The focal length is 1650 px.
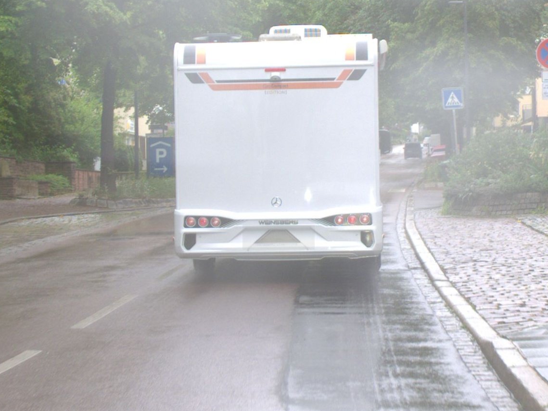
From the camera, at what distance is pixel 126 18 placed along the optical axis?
1613 inches

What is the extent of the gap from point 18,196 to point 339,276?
25118mm

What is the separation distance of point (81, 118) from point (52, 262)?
118 ft

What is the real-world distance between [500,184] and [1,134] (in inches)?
835

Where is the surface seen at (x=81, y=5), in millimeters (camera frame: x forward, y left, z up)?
(39824, 4666, 4819)

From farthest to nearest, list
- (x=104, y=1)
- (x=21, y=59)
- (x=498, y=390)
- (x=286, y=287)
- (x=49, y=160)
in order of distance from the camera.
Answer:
(x=49, y=160) > (x=21, y=59) > (x=104, y=1) > (x=286, y=287) > (x=498, y=390)

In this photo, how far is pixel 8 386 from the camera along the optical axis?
1011 centimetres

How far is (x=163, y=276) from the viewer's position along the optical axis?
17912 millimetres

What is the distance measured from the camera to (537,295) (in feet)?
49.5

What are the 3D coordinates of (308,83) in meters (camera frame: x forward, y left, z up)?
(17.24, -0.36, 1.28)

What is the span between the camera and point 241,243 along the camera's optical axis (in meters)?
17.3

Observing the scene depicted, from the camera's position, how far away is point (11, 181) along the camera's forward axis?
46.7 meters

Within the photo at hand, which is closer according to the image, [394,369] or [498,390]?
[498,390]

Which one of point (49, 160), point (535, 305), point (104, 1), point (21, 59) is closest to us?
point (535, 305)

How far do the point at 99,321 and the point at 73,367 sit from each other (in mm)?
2645

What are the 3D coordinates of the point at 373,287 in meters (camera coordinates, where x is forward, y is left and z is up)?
(17.09, -1.03, -0.85)

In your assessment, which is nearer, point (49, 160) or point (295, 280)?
point (295, 280)

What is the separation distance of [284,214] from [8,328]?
466cm

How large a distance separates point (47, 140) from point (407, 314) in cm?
3754

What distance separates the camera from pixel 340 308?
682 inches

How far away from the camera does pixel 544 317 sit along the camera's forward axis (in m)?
13.2

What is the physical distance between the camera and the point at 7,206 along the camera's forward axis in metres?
37.4

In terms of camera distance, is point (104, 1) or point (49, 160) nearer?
point (104, 1)
